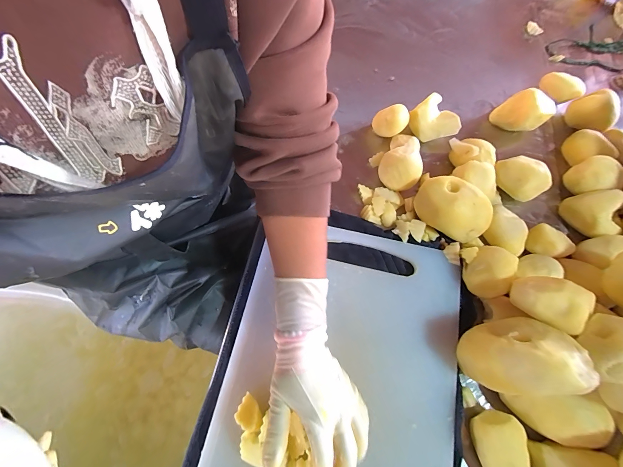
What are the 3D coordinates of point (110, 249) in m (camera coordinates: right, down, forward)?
(-0.176, 0.014, 0.251)

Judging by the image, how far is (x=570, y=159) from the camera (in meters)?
0.47

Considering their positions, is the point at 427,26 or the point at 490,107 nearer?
the point at 490,107

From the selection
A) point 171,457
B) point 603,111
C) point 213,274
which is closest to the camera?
point 213,274

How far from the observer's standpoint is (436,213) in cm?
39.6

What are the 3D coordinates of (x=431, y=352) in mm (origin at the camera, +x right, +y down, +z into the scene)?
(149, 148, 364)

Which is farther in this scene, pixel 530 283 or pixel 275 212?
pixel 530 283

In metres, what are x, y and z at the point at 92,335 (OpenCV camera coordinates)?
(-0.547, 0.254, 0.718)

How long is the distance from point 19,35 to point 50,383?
0.84 meters

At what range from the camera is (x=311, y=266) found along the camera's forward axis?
0.31 meters

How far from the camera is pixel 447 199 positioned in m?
0.39

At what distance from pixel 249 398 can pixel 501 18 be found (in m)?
0.86

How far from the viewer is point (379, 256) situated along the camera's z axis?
0.42m

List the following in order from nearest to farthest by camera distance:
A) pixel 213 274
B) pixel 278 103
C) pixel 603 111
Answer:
1. pixel 278 103
2. pixel 213 274
3. pixel 603 111

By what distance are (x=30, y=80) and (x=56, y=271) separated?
0.473 ft

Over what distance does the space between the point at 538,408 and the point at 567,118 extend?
48.0 cm

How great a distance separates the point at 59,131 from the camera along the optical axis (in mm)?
170

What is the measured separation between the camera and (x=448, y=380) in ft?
1.16

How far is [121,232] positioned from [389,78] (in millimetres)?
513

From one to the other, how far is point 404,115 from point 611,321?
35.8 cm

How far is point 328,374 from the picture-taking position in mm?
300

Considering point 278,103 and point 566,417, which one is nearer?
point 278,103

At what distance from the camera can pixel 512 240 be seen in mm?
408
